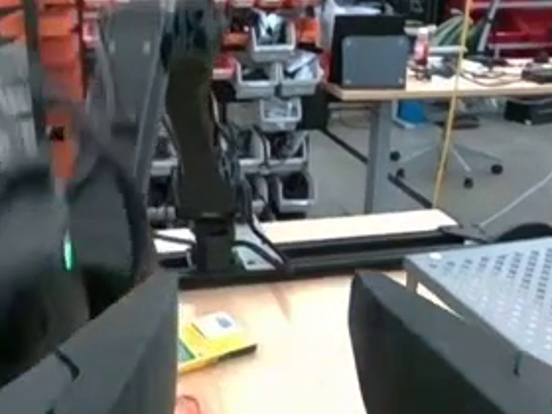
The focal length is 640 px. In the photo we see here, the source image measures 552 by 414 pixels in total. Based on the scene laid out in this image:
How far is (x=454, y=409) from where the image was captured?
0.074 metres

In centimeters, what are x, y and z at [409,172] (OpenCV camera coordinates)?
(74.5, -20.0, 376.8)

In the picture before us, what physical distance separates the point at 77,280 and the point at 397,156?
145.19 inches

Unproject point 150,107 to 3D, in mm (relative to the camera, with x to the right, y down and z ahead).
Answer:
(-78, -62, 388)

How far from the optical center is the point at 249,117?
238.0 centimetres

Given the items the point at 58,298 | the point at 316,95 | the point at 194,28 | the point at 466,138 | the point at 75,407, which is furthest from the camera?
the point at 466,138

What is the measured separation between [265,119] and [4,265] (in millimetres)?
2141

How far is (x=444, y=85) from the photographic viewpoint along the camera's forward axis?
2.460 metres

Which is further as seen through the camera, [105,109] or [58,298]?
[105,109]

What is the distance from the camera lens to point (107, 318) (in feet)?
0.270

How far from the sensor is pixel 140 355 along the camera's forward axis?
7.3cm

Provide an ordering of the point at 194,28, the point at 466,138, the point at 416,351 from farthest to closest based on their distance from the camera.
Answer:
the point at 466,138 → the point at 194,28 → the point at 416,351

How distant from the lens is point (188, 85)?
551 mm

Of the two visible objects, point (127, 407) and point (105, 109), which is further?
point (105, 109)

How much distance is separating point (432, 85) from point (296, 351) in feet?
6.476

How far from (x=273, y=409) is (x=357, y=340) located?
1.614ft

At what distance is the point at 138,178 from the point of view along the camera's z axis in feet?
1.167

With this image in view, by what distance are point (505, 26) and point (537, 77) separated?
1509 mm

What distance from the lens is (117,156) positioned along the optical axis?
1.182 ft

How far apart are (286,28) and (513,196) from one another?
1.804 metres

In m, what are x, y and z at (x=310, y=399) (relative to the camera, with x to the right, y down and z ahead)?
(0.029, 0.172, 0.587)

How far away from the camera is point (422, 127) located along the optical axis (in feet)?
13.891

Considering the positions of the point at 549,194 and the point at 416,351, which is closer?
the point at 416,351
